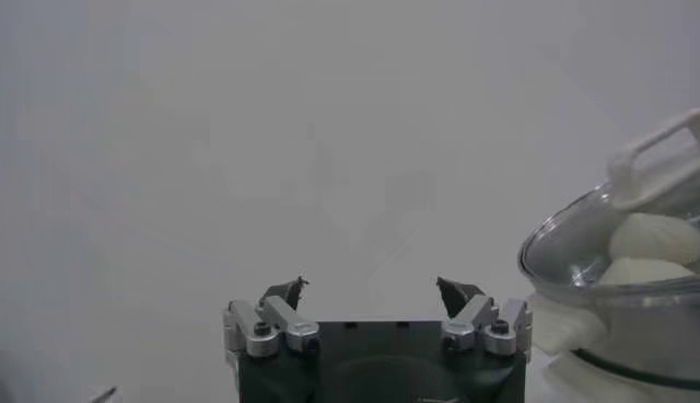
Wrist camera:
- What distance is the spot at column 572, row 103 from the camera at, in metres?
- Roughly 0.639 m.
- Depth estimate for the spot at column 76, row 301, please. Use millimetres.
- It's roughly 638 mm from the lens.
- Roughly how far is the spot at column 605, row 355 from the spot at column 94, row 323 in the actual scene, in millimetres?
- 757 mm or so.
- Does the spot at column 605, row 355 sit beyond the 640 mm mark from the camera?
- nope
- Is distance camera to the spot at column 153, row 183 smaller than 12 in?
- nope
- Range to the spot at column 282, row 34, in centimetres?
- It's 62.6 cm away.
